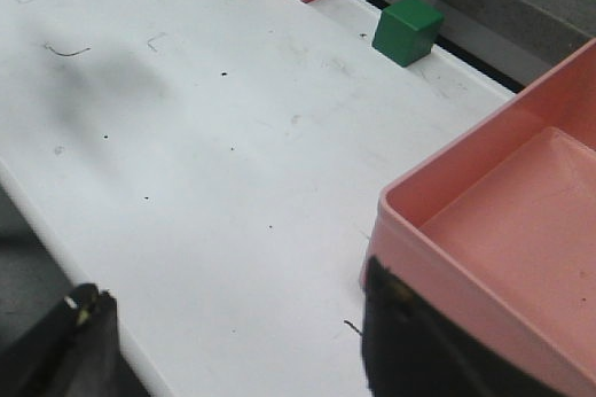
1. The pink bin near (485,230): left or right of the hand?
Right.
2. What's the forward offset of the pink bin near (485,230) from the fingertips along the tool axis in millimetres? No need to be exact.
Roughly 335 millimetres.
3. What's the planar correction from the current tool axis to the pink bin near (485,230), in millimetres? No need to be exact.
Right by 214 millimetres; down by 149 millimetres.
